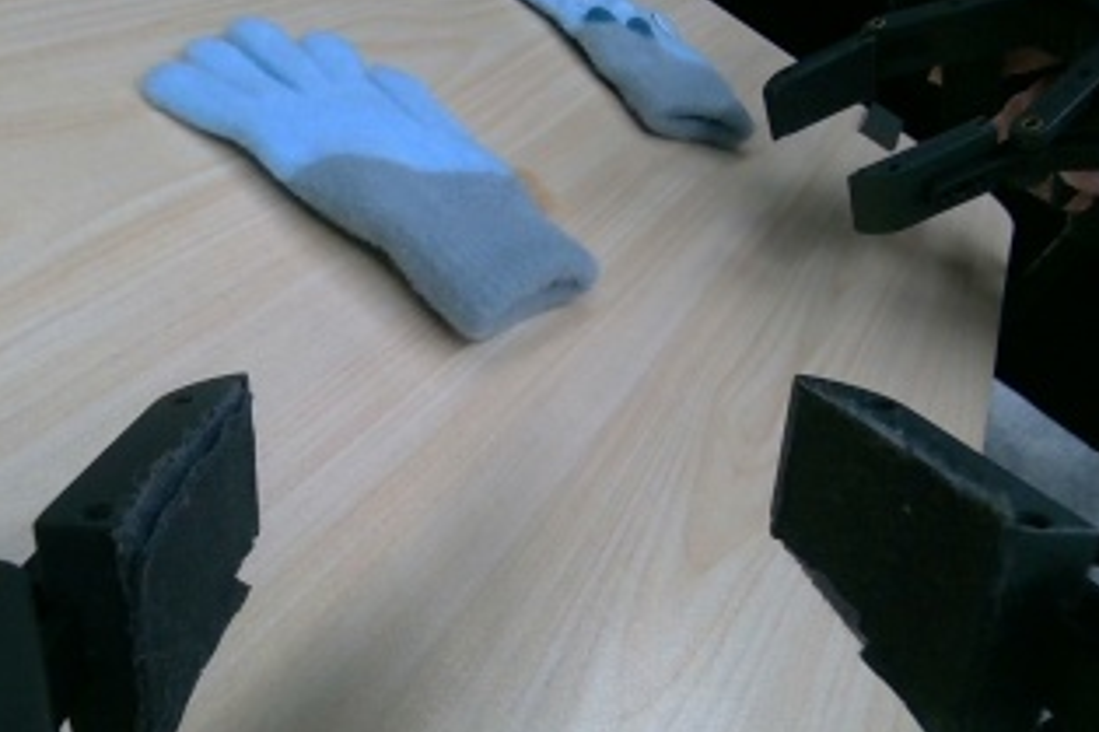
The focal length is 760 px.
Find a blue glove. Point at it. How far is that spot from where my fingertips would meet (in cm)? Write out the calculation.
Where the fingertips would meet: pixel (516, 425), depth ≈ 11.4 cm
Blue glove: pixel (334, 120), depth ≈ 21.6 cm
Forward = object depth − fingertip depth = 21.6 − 11.4 = 10.2 cm
Right of the fingertips ≈ -4.3 cm
Down from the fingertips ≈ -8.0 cm
Total distance = √(forward² + right² + down²) = √(10.2² + (-4.3)² + (-8.0)²) = 13.7 cm
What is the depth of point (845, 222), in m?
0.318
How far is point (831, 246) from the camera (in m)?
0.300
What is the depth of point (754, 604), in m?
0.177
